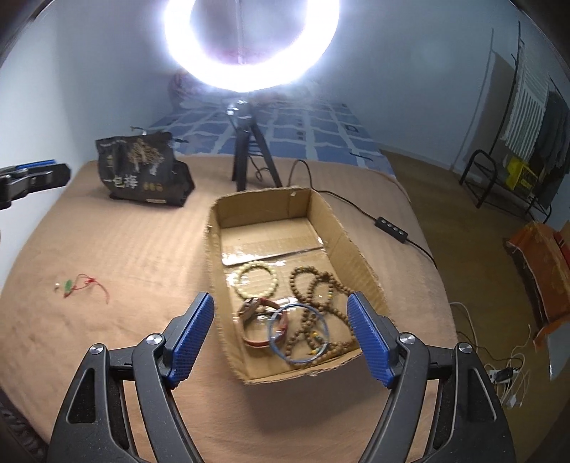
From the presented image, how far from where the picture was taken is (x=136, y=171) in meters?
0.355

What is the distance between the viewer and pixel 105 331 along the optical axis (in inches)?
8.31

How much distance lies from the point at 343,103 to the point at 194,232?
1460 millimetres

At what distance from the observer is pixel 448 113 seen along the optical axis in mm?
1147

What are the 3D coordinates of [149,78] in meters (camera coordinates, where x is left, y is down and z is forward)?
(0.600, -0.723, 0.668)

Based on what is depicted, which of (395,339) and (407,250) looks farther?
(407,250)

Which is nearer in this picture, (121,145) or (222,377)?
(222,377)

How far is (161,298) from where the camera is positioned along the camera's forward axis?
26.2 centimetres

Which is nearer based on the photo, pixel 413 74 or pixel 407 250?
pixel 407 250

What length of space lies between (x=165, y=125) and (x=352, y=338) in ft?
3.312

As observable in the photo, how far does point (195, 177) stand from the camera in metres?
0.465

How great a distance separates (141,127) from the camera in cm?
75.2

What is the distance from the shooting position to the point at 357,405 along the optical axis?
0.606ft

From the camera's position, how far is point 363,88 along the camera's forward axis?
3.921ft

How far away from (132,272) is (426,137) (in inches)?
78.10

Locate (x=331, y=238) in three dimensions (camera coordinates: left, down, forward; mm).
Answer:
(-75, 2, 317)

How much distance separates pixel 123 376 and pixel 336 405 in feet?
0.740

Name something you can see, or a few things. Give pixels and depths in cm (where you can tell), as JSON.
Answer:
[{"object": "green pendant", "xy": [68, 285]}, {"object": "black printed bag", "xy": [143, 171], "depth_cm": 35.4}, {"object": "open cardboard box", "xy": [335, 228], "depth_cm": 30.6}, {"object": "red-brown band", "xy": [262, 322]}, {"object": "brown bead string", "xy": [317, 296]}, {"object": "tripod", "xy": [242, 155], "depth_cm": 34.0}]
